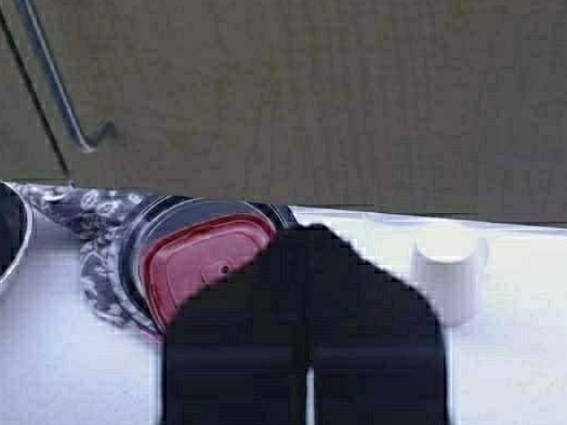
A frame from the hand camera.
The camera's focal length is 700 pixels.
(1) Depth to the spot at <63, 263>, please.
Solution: 751 millimeters
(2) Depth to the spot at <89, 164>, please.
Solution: 353 millimeters
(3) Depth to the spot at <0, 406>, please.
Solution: 635 millimeters
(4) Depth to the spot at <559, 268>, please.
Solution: 660 millimeters
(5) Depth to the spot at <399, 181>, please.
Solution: 302 millimeters
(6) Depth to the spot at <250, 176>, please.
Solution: 327 millimeters
